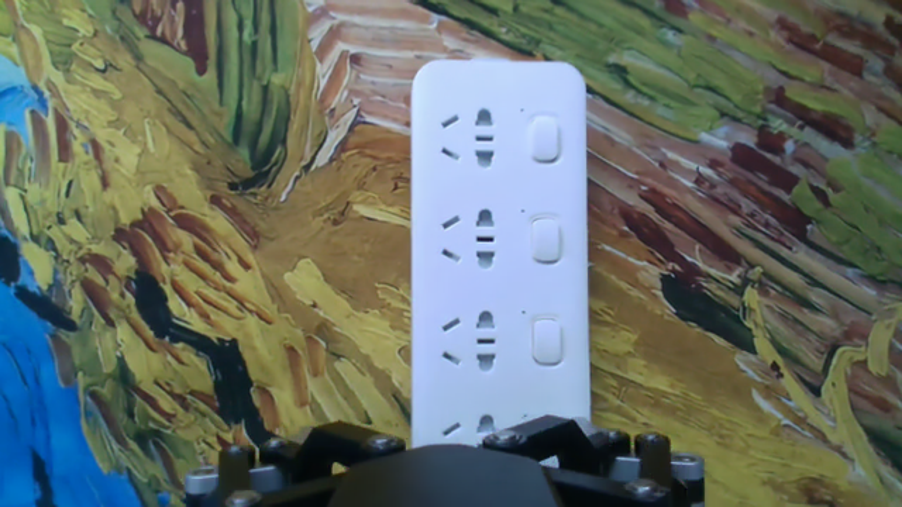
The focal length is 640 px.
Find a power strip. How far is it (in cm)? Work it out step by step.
Location: (499, 227)
Edges: (412, 253), (587, 253)
Size in the image = 587 - 412 = 175 px
True size ≈ 7.2 cm
Distance from the camera = focal length * true size / size in the image = 640 * 7.2 / 175 = 26.3 cm
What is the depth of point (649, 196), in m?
0.29
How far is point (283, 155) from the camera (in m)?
0.28
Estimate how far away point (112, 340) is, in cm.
27.4
